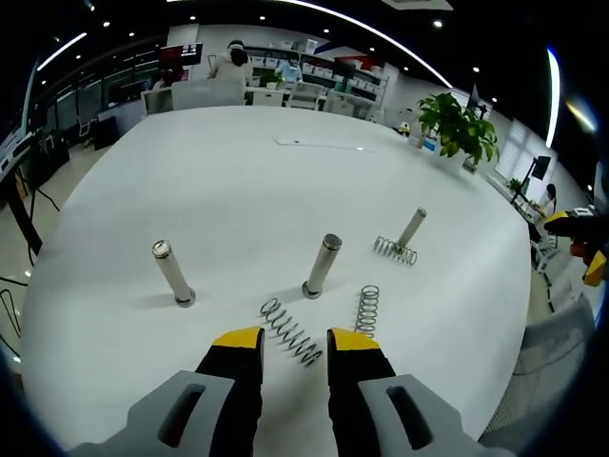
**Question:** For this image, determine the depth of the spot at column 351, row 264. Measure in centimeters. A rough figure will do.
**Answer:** Approx. 19 centimeters

